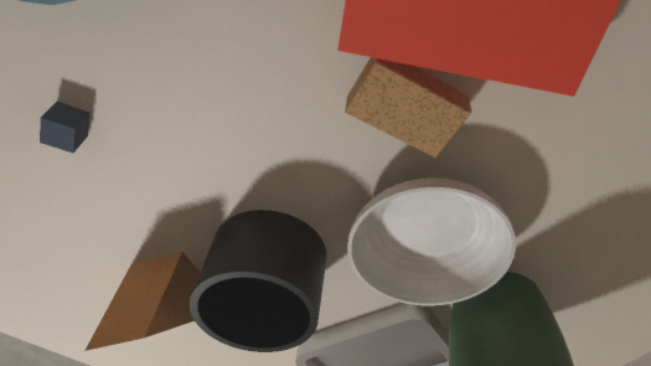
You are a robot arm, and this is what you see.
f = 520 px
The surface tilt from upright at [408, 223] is 90°.
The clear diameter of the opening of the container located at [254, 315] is 2.7 inches.
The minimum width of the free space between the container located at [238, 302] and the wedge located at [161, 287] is 0.8 inches.
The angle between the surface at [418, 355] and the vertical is 90°.
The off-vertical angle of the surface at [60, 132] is 89°.
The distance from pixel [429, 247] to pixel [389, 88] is 5.2 inches.
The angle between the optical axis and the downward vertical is 39°.
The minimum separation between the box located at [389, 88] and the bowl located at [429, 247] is 0.5 inches.
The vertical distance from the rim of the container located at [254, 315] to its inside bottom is 1.9 inches.
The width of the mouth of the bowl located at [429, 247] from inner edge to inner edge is 3.8 inches.
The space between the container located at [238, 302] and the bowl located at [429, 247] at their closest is 0.9 inches.
